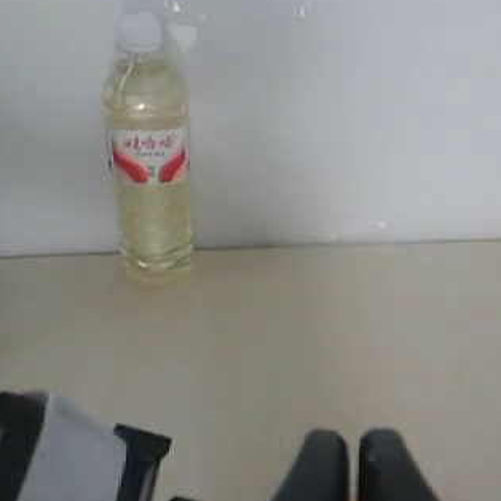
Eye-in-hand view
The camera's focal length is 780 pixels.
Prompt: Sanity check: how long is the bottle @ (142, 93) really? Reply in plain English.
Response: It's about 21.7 centimeters long.

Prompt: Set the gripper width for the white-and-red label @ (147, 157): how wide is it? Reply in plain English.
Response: roughly 5.9 centimeters

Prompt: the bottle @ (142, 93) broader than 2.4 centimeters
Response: Yes

